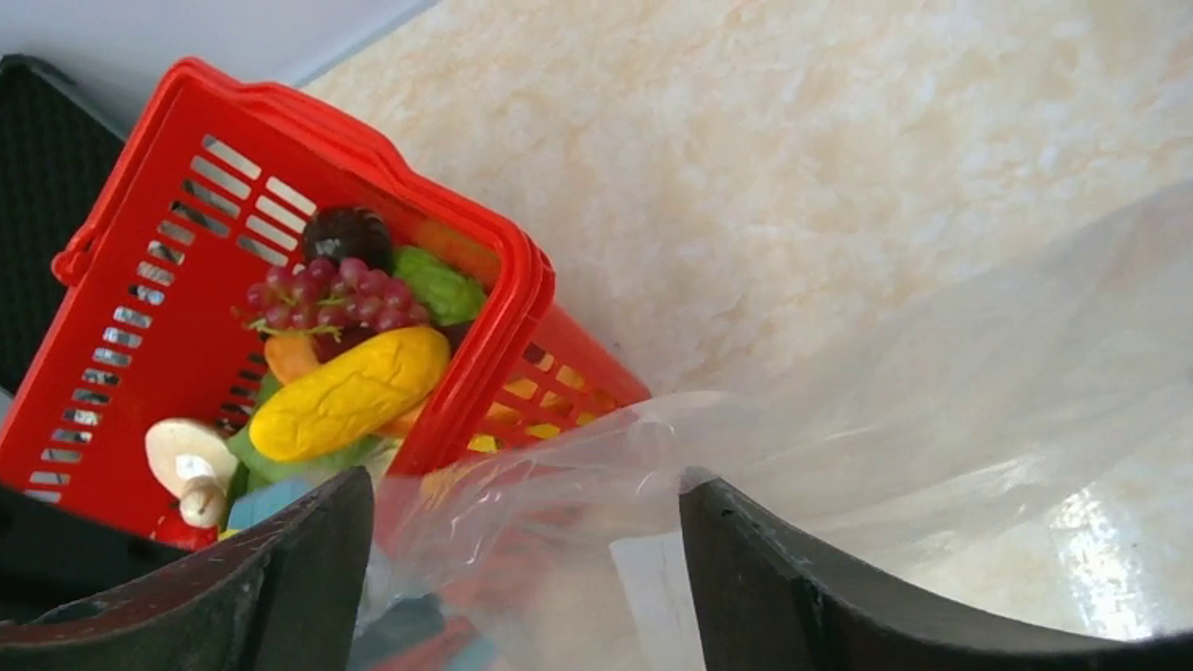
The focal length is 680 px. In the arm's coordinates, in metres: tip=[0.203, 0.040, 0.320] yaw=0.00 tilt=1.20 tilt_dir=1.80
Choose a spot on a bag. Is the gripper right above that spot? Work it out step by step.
Bag: pixel (958, 418)
Where the gripper would land: (789, 537)
Offset right in the picture: about 0.098 m
Offset up in the picture: about 0.062 m
Picture right, in the arm's axes = (cos(yaw), sin(yaw)) = (cos(0.00), sin(0.00)) = (1.000, 0.000)
Picture up, in the arm's axes = (-sin(yaw), cos(yaw)) = (0.000, 1.000)
Move = offset right * picture right + offset up * picture up = 0.098 * (1.000, 0.000) + 0.062 * (0.000, 1.000) = (0.098, 0.062) m
Goal = tip + move = (0.203, 0.040) + (0.098, 0.062) = (0.301, 0.102) m
Distance to move = sqrt(0.098^2 + 0.062^2) = 0.116 m
Lined up (within 0.02 m)? 0.116 >= 0.02, so no
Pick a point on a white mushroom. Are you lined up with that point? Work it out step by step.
White mushroom: pixel (193, 463)
Where the gripper would land: (789, 537)
Offset right in the picture: about -0.382 m
Offset up in the picture: about 0.053 m
Picture right, in the arm's axes = (cos(yaw), sin(yaw)) = (cos(0.00), sin(0.00)) = (1.000, 0.000)
Picture up, in the arm's axes = (-sin(yaw), cos(yaw)) = (0.000, 1.000)
Move = offset right * picture right + offset up * picture up = -0.382 * (1.000, 0.000) + 0.053 * (0.000, 1.000) = (-0.382, 0.053) m
Goal = tip + move = (0.203, 0.040) + (-0.382, 0.053) = (-0.179, 0.093) m
Distance to move = sqrt((-0.382)^2 + 0.053^2) = 0.386 m
Lined up (within 0.02 m)? 0.386 >= 0.02, so no
